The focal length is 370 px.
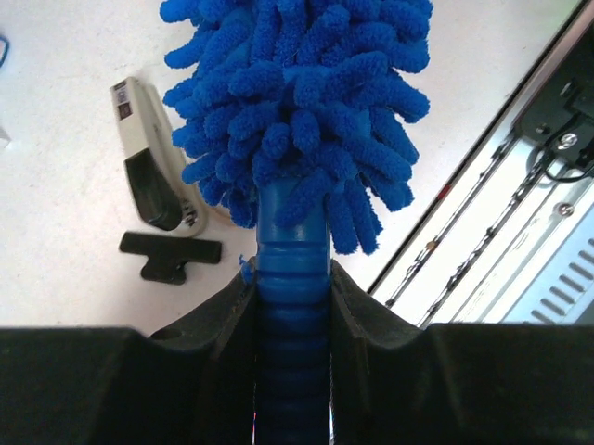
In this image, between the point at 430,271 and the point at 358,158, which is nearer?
the point at 358,158

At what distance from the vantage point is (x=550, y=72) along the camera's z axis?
0.917ft

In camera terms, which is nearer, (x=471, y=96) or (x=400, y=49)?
(x=400, y=49)

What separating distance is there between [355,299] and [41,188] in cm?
40.3

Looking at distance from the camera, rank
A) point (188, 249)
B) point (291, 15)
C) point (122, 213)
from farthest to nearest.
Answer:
point (122, 213)
point (188, 249)
point (291, 15)

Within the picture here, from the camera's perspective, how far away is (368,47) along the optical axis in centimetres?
10.6

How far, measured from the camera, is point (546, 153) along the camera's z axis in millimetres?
277

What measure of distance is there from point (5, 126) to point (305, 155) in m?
0.44

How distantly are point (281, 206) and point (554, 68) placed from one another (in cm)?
28.6

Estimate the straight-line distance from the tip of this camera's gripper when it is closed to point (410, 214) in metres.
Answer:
0.18

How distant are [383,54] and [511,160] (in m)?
0.23

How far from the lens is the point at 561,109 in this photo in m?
0.27

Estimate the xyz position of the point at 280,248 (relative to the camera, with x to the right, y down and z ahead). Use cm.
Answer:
(-0.5, 0.9, 11.6)

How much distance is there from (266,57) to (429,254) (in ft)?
0.76

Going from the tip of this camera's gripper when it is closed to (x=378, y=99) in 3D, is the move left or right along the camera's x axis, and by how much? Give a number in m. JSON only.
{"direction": "right", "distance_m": 0.026}

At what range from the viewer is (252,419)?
0.11 m

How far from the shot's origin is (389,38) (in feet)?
0.34

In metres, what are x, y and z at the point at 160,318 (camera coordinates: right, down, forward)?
(-0.130, 0.091, 0.343)

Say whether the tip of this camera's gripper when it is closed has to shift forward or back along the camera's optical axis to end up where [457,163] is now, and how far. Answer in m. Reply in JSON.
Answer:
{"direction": "forward", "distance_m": 0.142}

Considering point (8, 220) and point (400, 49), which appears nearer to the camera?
point (400, 49)

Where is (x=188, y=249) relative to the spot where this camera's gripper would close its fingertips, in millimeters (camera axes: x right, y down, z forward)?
(-97, 7, 181)

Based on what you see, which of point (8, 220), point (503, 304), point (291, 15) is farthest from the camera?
point (8, 220)

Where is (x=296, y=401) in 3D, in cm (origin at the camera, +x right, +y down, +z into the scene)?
(0.0, 5.6, 11.3)

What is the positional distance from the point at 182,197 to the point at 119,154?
9.0 centimetres

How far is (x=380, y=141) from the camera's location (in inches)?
4.75

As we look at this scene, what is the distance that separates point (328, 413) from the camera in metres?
0.12

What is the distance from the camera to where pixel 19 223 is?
0.38 m
